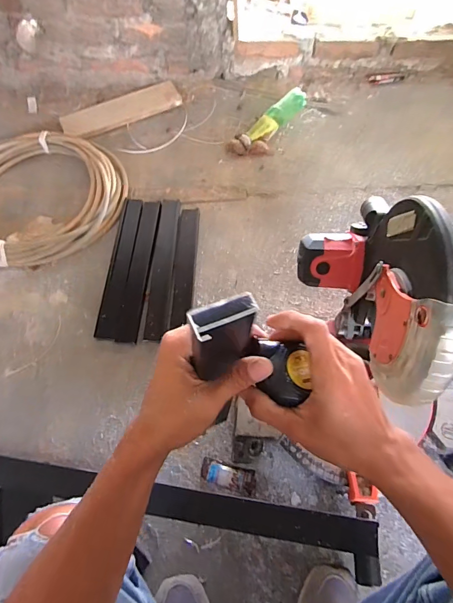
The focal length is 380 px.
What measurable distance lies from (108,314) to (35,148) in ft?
1.87

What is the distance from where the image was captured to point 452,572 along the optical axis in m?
0.29

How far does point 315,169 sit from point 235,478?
30.88 inches

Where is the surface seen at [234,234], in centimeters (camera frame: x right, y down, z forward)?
(2.1, -16.7, 94.8)

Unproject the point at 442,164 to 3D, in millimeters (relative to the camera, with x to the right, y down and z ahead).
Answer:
(571, -362, 1009)

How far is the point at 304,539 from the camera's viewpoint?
542 millimetres

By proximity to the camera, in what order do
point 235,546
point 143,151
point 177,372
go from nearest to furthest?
1. point 177,372
2. point 235,546
3. point 143,151

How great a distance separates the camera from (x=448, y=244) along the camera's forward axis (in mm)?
399

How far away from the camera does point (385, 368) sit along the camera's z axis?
0.50 meters

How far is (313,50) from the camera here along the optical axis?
112.7 cm

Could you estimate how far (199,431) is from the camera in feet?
1.03

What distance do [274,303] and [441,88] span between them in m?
0.86

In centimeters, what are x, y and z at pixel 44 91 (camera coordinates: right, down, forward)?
(-57.5, -66.6, 120.5)

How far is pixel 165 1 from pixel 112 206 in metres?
0.58

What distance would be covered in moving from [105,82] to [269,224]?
0.72m

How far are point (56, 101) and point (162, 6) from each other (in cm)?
44.1

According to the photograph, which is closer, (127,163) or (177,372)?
(177,372)

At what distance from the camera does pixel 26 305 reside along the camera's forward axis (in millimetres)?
882

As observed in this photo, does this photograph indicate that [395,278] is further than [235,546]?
No

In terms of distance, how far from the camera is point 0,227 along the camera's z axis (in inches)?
38.54

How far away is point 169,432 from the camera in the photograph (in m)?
0.31

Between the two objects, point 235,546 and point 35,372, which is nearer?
point 235,546

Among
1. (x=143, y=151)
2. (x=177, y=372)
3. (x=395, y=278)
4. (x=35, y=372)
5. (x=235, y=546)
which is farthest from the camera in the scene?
(x=143, y=151)
